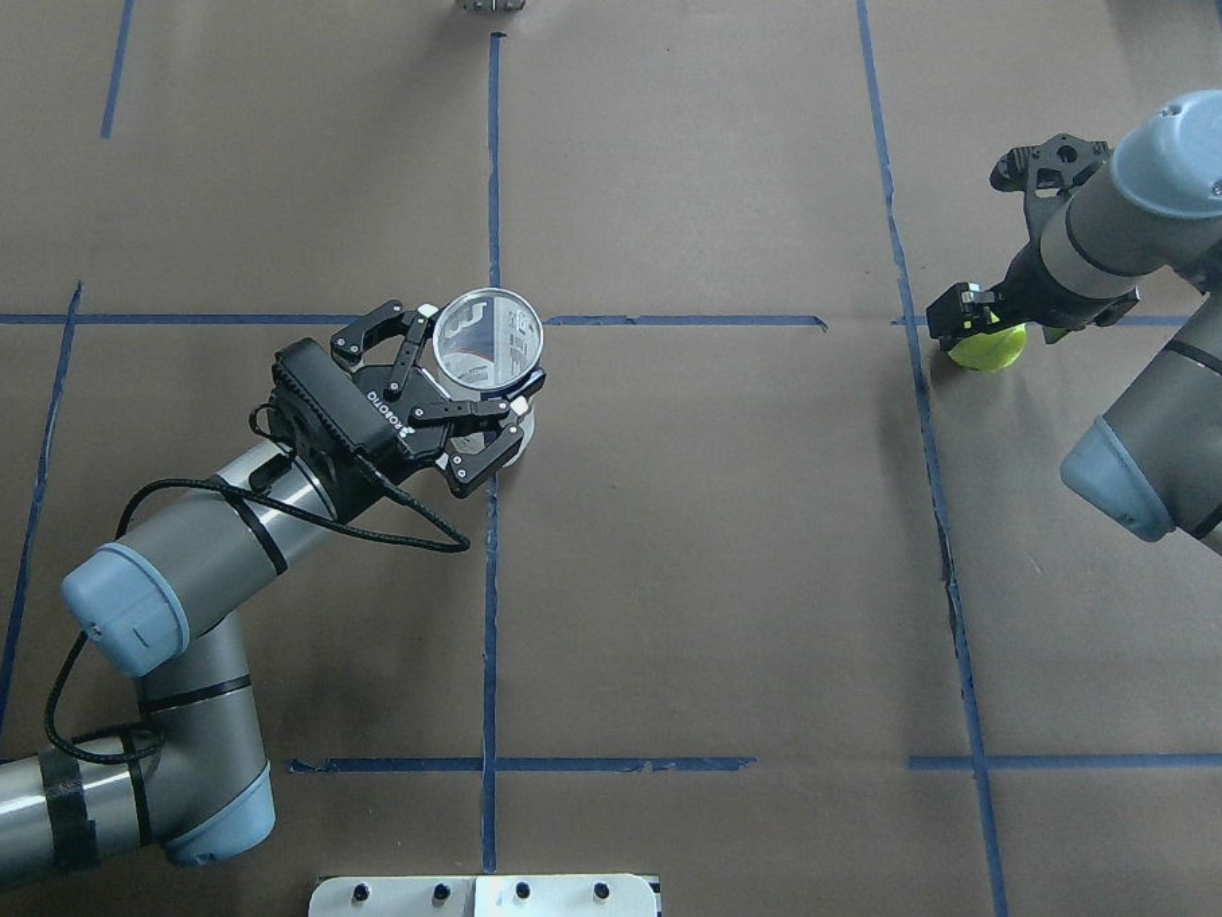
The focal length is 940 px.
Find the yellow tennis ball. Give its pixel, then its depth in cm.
(991, 351), 83.4 cm
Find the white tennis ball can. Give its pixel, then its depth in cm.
(485, 339), 74.2 cm
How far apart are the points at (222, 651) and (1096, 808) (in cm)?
69.0
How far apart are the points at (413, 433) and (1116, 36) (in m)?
0.93
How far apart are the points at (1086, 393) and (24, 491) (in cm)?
97.0
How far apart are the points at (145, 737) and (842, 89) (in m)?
0.90
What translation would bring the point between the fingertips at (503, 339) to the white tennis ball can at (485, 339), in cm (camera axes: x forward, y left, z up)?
6.5, 1.5, 0.6
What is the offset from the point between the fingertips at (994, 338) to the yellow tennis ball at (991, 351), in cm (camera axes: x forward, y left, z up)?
-1.5, 1.0, -1.3
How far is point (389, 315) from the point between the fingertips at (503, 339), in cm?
8.3
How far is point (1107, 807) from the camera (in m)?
0.75
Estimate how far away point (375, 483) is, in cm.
59.8
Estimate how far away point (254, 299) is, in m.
0.90
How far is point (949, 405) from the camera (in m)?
0.87
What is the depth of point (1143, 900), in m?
0.73
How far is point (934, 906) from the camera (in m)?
0.72
